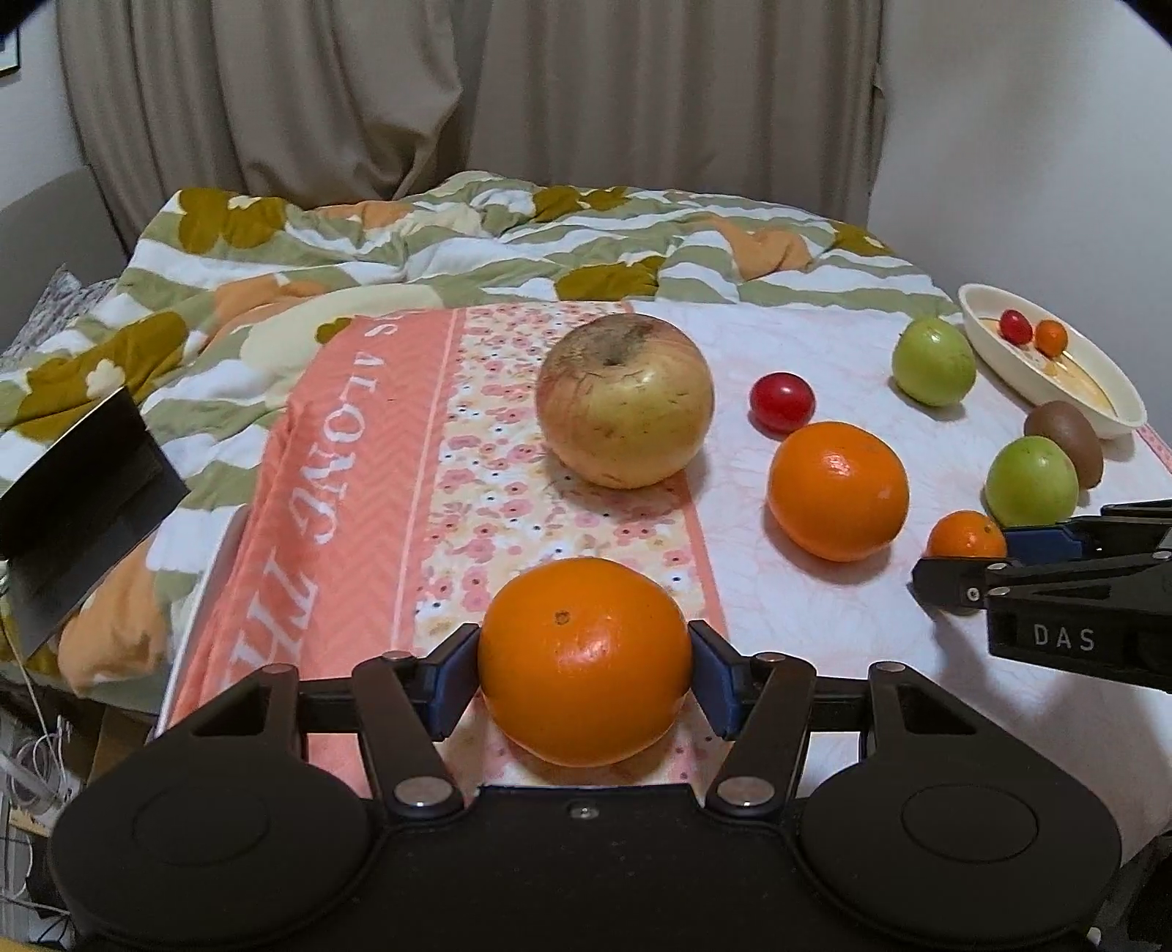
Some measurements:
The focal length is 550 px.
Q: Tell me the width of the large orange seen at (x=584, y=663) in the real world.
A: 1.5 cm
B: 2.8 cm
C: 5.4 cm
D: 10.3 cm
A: C: 5.4 cm
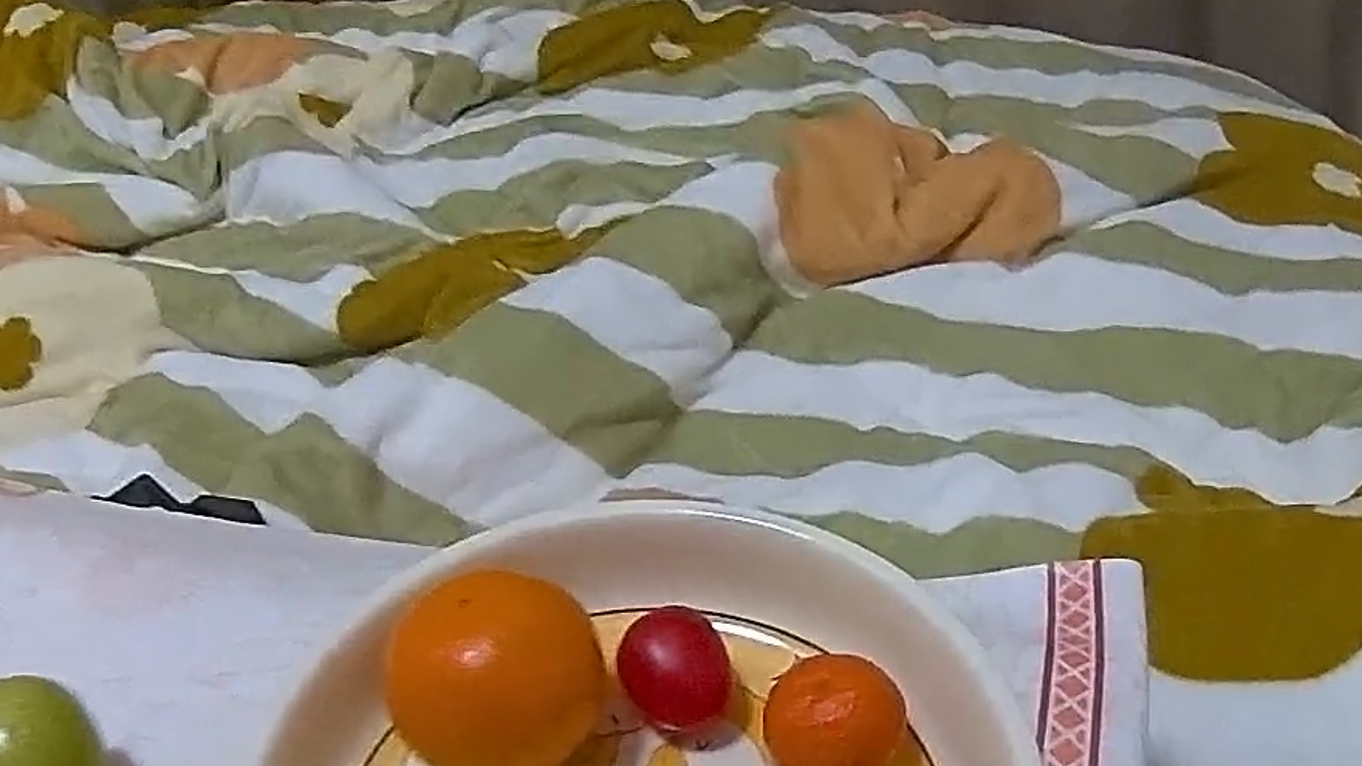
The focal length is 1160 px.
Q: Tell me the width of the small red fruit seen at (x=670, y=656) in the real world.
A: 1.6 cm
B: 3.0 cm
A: B: 3.0 cm
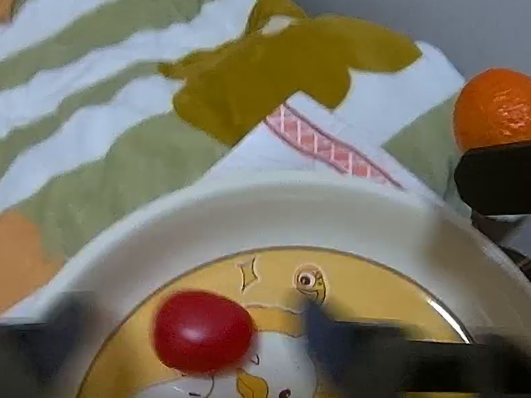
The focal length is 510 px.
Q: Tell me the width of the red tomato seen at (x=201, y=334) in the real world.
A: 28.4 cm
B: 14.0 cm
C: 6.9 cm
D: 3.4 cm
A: D: 3.4 cm
